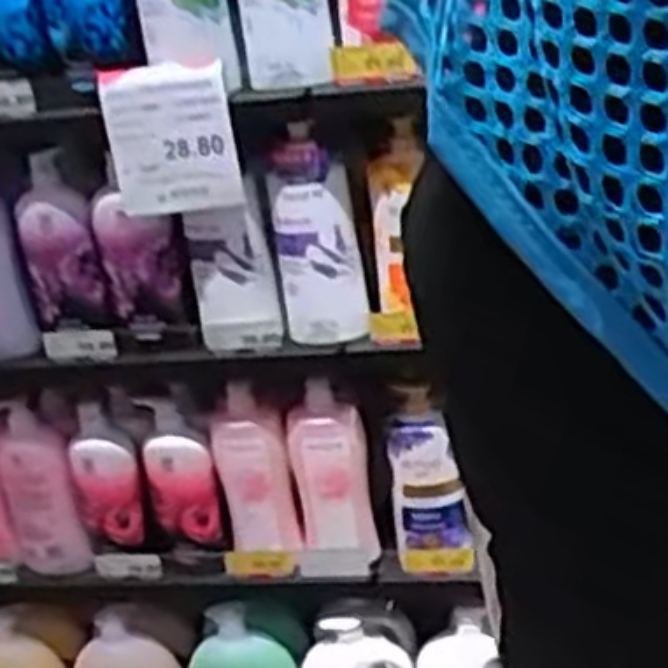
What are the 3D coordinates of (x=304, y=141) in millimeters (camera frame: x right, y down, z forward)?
(-32, -213, 1310)

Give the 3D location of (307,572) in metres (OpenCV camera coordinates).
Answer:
(-0.036, 0.319, 1.537)

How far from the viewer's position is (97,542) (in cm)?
161.3

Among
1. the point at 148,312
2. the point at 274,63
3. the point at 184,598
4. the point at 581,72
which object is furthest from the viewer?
the point at 184,598

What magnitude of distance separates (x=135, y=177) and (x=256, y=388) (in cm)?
33.0

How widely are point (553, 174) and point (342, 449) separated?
128.0cm

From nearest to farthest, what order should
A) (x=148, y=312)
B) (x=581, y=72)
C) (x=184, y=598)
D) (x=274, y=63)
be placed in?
(x=581, y=72), (x=274, y=63), (x=148, y=312), (x=184, y=598)

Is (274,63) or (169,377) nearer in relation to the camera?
(274,63)

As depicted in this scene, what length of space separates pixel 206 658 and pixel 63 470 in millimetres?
335

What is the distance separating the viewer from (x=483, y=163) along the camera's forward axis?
0.758 feet

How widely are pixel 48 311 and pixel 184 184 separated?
0.830 ft

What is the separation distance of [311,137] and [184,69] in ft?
0.499

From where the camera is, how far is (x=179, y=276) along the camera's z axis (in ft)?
4.627

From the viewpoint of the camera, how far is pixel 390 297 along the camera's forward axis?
53.25 inches

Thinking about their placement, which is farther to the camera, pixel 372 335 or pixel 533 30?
pixel 372 335

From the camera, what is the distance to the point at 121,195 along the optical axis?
1.310 meters

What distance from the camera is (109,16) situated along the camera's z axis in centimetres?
125.7

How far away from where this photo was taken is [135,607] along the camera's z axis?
164.9cm

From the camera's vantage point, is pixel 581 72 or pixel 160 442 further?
pixel 160 442

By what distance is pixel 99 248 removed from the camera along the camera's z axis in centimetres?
138.2

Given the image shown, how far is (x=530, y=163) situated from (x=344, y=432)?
1.270 meters

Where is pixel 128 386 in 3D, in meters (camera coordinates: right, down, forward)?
(-0.260, 0.068, 1.491)

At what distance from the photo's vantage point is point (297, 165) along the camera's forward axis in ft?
4.299
